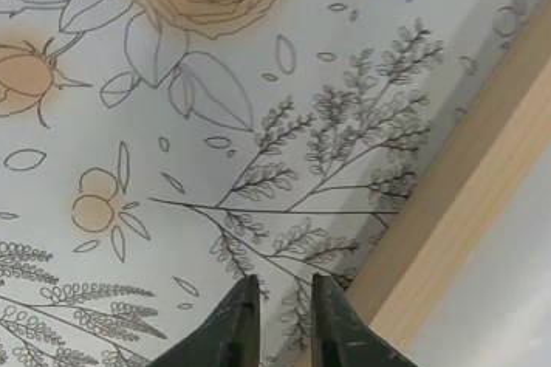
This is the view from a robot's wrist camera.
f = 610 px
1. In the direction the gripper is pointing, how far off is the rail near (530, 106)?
1.7 in
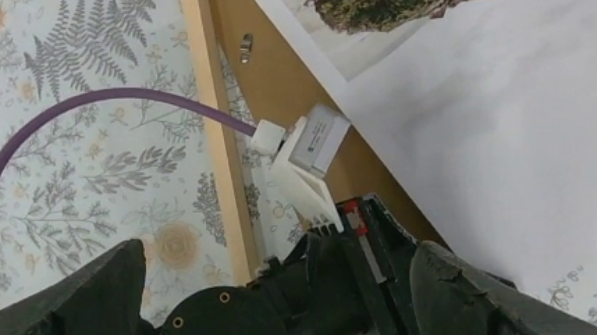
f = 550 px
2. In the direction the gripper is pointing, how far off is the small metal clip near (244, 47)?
11.1 in
